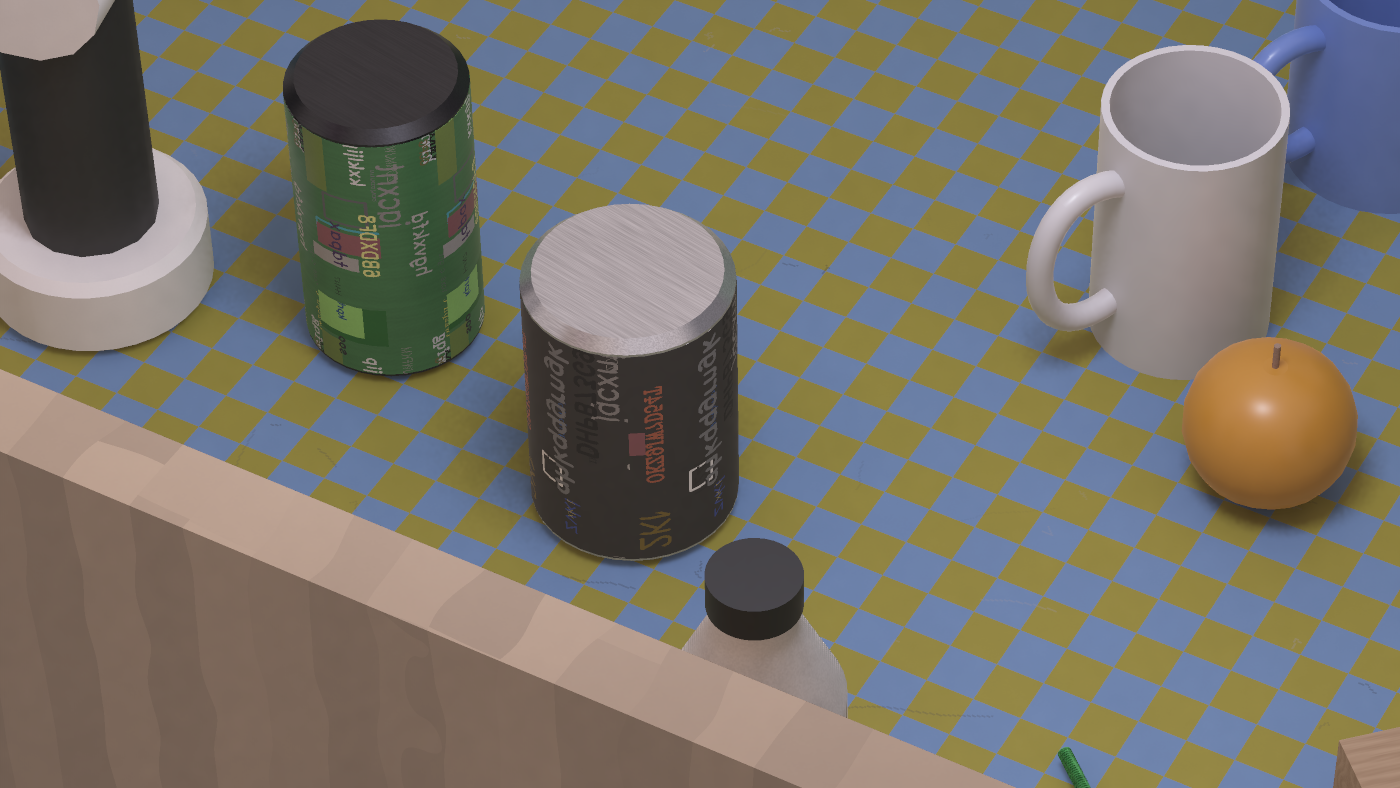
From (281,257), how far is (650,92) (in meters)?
0.165

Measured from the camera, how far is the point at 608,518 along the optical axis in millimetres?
1646

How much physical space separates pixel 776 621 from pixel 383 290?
1.070 ft

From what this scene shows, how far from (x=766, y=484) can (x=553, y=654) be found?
74.4cm

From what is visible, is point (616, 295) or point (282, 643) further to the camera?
point (616, 295)

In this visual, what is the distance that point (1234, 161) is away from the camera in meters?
1.653

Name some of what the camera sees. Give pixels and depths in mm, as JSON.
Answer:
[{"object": "mug", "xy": [1175, 212], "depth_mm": 1666}]

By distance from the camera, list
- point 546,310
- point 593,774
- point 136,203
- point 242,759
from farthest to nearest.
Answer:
point 136,203 > point 546,310 > point 242,759 > point 593,774

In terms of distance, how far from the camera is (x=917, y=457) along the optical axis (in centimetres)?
169.9

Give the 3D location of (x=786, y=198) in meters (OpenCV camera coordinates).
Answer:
(0.033, -0.074, 1.795)

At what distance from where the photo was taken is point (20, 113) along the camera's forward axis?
66.40 inches

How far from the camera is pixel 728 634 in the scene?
1422mm

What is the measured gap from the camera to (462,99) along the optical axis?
5.444 ft

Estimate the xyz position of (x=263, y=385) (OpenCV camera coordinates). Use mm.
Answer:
(-159, -3, 1729)

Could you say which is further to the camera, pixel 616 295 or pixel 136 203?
pixel 136 203

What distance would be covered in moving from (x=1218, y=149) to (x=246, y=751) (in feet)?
2.560

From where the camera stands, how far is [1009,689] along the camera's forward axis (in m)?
1.621

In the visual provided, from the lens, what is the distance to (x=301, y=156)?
1.666 metres
